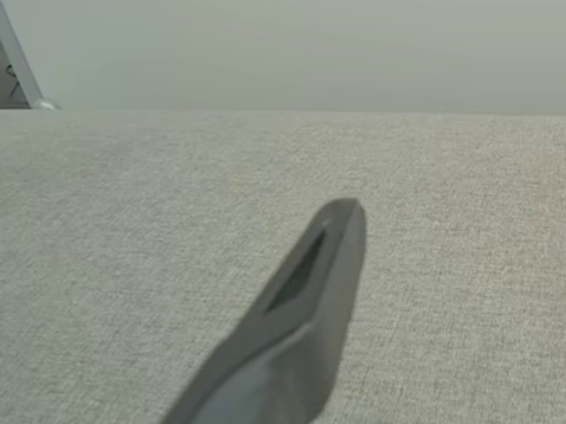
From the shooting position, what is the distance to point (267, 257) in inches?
13.59

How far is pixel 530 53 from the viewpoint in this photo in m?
0.62

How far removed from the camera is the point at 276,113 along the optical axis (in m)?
0.52

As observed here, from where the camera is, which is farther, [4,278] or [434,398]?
[4,278]

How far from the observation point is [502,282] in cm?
29.0

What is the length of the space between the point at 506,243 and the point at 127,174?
243 millimetres

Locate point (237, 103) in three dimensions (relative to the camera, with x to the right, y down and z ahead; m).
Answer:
(-0.051, -0.126, 0.829)

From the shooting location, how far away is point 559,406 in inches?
9.12

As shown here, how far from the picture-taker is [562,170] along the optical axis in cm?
36.1

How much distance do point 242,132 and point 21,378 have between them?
221 mm

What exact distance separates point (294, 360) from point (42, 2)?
87.3 cm

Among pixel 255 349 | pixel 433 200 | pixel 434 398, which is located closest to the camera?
pixel 255 349

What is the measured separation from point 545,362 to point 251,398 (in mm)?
201

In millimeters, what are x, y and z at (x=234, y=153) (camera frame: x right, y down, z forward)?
(-29, -37, 456)

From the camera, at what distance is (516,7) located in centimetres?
60.1

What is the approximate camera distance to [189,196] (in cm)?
41.3

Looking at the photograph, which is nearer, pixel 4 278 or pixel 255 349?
pixel 255 349

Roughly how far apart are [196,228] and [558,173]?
19.6 centimetres

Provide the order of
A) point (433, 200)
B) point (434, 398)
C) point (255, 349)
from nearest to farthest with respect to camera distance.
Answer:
point (255, 349), point (434, 398), point (433, 200)

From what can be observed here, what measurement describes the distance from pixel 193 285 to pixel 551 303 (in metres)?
0.16

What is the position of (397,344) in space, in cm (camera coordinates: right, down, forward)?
(4.5, 5.3, 27.7)

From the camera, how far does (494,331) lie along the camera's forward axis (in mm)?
268
